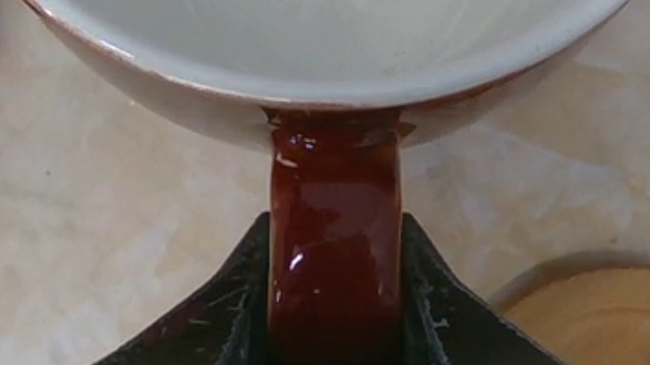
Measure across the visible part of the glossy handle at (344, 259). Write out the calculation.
Real size ≈ 1.6 cm
Edges: (272, 259), (398, 260)
Size in pixels = √((398 - 272)² + (260 - 259)²) = 126 px
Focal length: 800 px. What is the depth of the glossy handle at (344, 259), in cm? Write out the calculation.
Distance from the camera = focal length × real size / size in pixels = 800 × 1.6 / 126 = 10.2 cm
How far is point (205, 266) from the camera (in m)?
0.203
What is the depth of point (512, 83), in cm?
10.4
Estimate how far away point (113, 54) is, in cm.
9.7
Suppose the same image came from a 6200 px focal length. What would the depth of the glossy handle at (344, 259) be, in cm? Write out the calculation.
Distance from the camera = focal length × real size / size in pixels = 6200 × 1.6 / 126 = 78.7 cm
